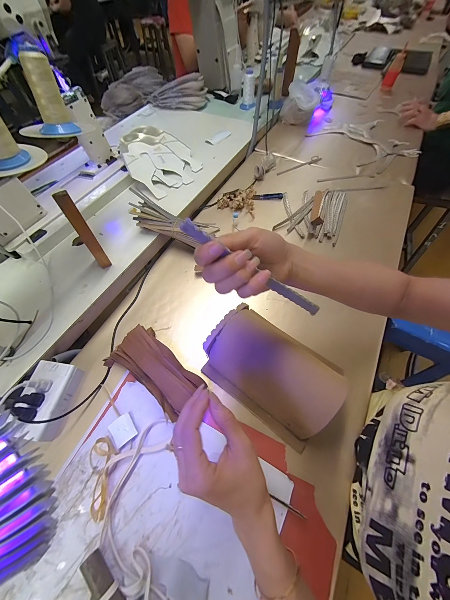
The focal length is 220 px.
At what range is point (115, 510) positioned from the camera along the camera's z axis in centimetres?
32.2

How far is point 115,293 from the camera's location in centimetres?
50.4

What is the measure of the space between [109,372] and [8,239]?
1.394 ft

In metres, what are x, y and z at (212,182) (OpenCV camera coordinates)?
(-0.042, -0.353, 0.676)

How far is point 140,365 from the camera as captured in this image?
38.5 centimetres

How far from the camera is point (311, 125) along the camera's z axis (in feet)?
2.95

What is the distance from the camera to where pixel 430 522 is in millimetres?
177

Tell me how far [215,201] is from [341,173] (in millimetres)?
421

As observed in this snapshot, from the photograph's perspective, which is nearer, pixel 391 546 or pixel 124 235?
pixel 391 546

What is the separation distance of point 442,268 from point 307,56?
147.6 cm

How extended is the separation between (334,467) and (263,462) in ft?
0.38

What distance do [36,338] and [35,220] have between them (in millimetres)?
334

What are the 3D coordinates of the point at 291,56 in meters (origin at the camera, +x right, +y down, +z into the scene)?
(0.258, -0.962, 0.902)

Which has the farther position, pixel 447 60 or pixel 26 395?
pixel 447 60

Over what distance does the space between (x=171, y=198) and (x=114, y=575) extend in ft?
2.44

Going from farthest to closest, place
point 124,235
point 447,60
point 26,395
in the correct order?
point 447,60 > point 124,235 > point 26,395

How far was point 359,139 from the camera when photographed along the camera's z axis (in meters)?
0.84

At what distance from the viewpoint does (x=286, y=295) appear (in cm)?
26.2

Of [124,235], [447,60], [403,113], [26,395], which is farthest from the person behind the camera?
[447,60]

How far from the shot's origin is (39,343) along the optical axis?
418 millimetres

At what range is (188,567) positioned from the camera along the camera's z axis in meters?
0.29

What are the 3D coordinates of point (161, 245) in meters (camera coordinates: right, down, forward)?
(-0.162, -0.137, 0.553)

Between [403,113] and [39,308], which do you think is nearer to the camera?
[39,308]
